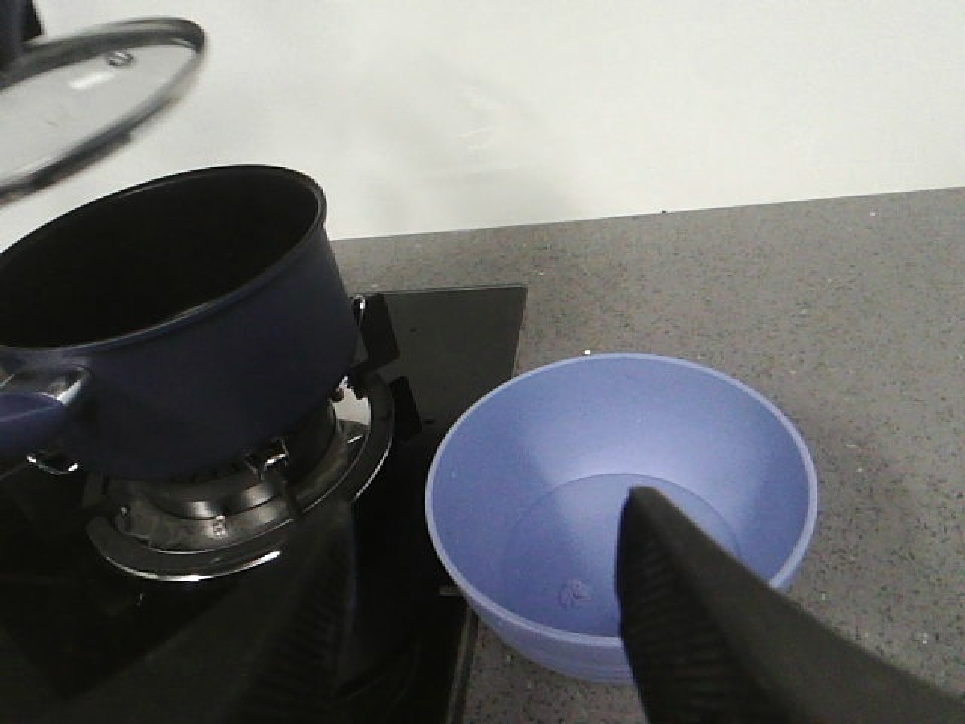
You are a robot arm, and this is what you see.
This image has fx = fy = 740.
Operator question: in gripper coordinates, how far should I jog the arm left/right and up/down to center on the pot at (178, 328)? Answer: 123 millimeters to the left, 27 millimeters down.
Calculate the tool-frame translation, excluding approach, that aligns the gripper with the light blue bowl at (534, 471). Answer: 25 millimeters to the right, 114 millimeters down.
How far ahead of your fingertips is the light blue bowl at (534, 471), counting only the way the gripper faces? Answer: About 219 millimeters.
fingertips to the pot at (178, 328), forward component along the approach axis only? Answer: About 186 millimeters.
